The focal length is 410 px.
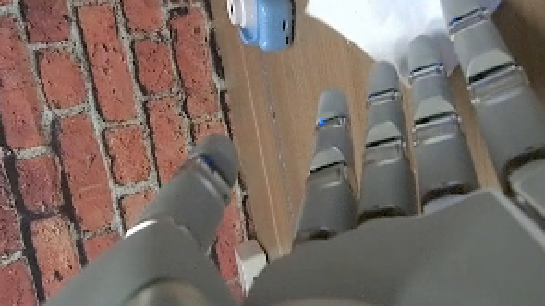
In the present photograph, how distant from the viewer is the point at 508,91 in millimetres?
97

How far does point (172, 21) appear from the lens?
710 millimetres

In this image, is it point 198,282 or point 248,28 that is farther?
point 248,28

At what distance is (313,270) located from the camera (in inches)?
3.01

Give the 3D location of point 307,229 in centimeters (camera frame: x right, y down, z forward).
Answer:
(1.1, 2.0, 12.0)

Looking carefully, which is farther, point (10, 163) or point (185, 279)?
point (10, 163)

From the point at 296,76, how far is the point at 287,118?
6.6 cm

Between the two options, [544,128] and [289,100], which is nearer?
[544,128]

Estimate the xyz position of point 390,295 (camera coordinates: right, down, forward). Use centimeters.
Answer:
(1.9, 2.1, 6.5)

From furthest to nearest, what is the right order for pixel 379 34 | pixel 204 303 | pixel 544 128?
1. pixel 379 34
2. pixel 544 128
3. pixel 204 303

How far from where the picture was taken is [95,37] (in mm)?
680

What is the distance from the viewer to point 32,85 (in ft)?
2.188

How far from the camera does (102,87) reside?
69.4 centimetres

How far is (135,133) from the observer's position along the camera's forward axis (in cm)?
71.9

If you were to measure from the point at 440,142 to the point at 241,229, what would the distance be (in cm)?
70.1

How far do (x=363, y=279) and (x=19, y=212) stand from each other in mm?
744

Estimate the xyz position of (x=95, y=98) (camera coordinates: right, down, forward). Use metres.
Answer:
(-0.283, -0.084, 0.694)

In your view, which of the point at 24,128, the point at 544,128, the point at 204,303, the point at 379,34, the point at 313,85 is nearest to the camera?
the point at 204,303

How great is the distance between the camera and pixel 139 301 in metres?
0.057

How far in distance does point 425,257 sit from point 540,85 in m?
0.116

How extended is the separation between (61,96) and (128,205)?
194mm

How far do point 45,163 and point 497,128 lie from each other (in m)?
0.722

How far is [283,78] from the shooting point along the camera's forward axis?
1.416 ft
